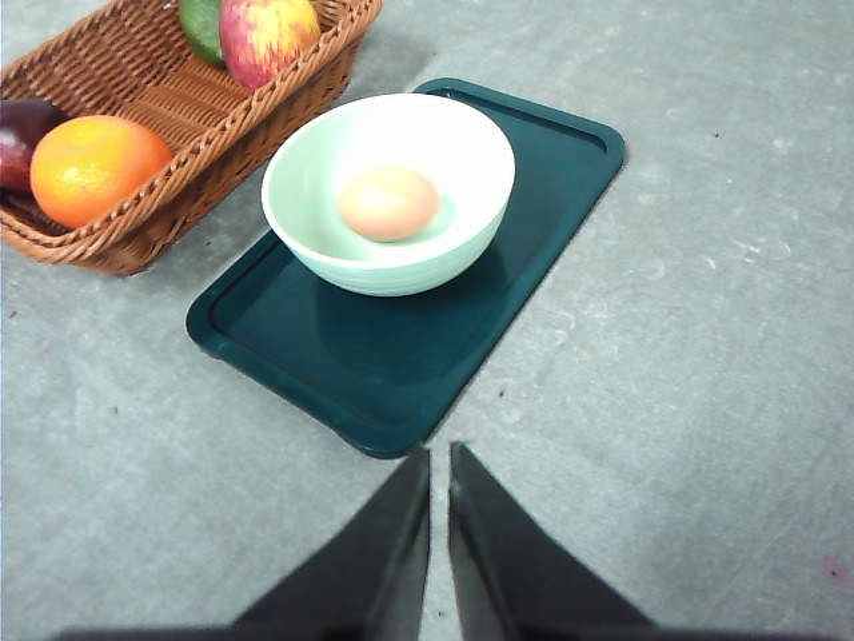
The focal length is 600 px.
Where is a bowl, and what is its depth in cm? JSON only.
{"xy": [441, 136], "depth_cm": 35.9}
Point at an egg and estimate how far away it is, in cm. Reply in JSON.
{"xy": [387, 203], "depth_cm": 33.7}
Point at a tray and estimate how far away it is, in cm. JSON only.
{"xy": [378, 367], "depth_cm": 32.1}
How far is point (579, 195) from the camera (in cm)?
37.5
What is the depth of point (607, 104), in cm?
43.3
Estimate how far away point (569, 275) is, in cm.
35.0
